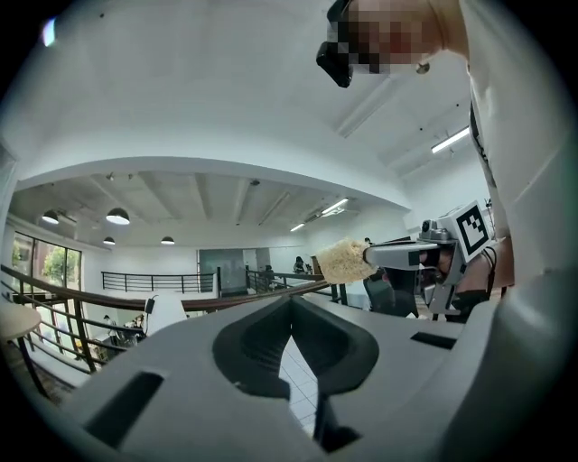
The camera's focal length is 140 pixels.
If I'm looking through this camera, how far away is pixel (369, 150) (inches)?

105.9 inches.

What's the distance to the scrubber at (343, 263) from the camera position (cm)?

20.2 centimeters or so.

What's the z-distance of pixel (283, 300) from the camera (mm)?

104 millimeters.

